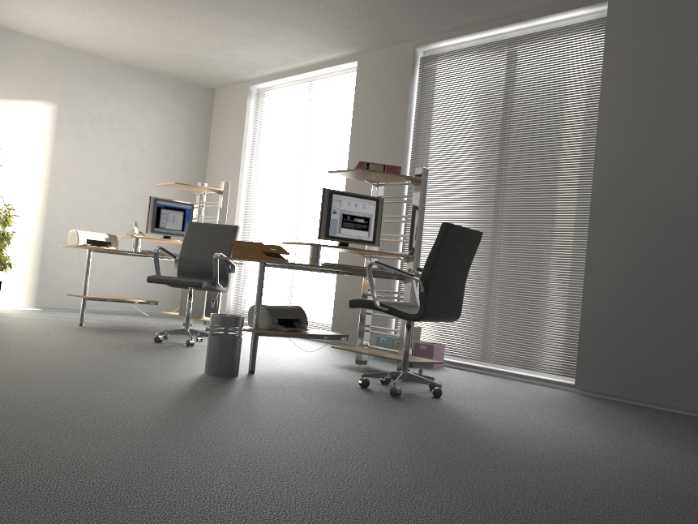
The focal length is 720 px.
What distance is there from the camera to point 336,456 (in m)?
2.66

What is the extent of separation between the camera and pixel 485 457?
112 inches

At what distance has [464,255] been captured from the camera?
4442mm

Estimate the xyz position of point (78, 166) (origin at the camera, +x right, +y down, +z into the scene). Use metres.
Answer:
(-3.12, -1.10, 8.39)

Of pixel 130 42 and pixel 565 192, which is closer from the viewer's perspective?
pixel 565 192

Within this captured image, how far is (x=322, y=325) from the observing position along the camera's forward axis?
7.55 meters

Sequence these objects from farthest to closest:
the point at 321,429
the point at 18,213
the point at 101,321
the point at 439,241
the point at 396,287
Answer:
1. the point at 18,213
2. the point at 101,321
3. the point at 396,287
4. the point at 439,241
5. the point at 321,429

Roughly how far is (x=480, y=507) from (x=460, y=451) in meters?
0.75

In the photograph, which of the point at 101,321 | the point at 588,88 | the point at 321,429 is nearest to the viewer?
the point at 321,429

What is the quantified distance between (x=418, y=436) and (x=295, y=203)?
5242 millimetres

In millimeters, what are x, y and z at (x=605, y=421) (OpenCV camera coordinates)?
(1451, 902, 4027)

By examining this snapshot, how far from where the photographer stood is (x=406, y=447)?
292 cm

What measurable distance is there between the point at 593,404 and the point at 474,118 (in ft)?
9.10

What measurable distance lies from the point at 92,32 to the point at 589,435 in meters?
6.52

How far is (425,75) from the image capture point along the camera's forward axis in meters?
6.78

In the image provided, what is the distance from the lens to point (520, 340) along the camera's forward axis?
5722 millimetres

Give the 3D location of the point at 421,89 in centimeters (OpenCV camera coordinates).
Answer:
(69, -163, 680)

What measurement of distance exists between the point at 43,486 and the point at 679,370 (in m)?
4.04

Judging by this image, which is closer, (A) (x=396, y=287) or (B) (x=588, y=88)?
(B) (x=588, y=88)

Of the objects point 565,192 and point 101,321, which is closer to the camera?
point 565,192

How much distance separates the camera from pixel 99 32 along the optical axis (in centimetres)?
763

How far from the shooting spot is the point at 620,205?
511 centimetres

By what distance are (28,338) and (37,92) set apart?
3.77 meters
